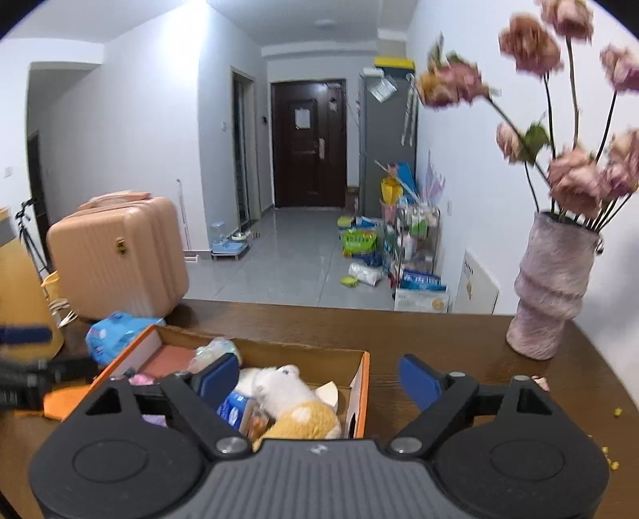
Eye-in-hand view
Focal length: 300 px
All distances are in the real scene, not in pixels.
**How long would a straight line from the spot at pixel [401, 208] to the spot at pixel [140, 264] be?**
1.83 m

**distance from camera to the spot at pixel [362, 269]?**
2.36 m

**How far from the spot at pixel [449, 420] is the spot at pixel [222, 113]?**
3.40 m

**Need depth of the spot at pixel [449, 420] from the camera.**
0.06 m

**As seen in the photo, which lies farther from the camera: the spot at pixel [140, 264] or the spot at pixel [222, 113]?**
the spot at pixel [222, 113]

